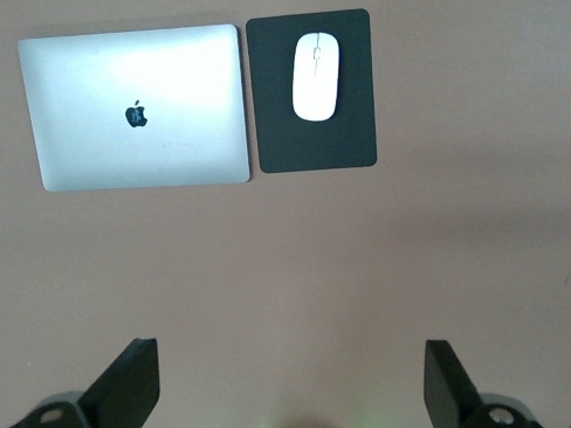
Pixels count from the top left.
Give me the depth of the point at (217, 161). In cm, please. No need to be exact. 64 centimetres
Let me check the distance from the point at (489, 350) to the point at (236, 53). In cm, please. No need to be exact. 57 centimetres
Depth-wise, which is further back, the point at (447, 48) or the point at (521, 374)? the point at (521, 374)
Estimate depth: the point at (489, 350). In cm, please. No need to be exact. 67 centimetres
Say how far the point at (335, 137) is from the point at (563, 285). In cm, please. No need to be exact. 40 centimetres
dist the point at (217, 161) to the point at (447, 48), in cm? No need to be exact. 35 centimetres
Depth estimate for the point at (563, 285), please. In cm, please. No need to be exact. 63 centimetres
